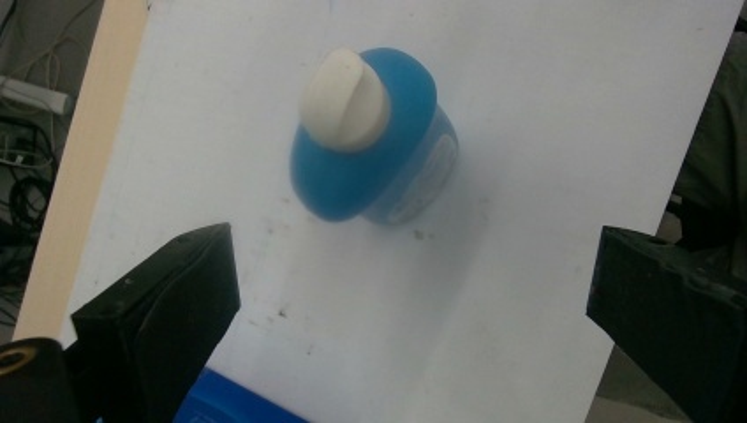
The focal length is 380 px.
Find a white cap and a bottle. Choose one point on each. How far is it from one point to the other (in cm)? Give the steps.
White cap: pixel (346, 99), depth ≈ 12.8 cm
Bottle: pixel (374, 145), depth ≈ 14.6 cm
Offset in the image plane ≈ 1.5 cm
Depth offset = 14.6 - 12.8 = 1.8 cm
Distance = √(offset in the image plane² + depth offset²) = √(1.5² + 1.8²) = 2.3 cm
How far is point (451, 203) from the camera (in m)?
0.313
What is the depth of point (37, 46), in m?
1.369
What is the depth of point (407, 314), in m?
0.319
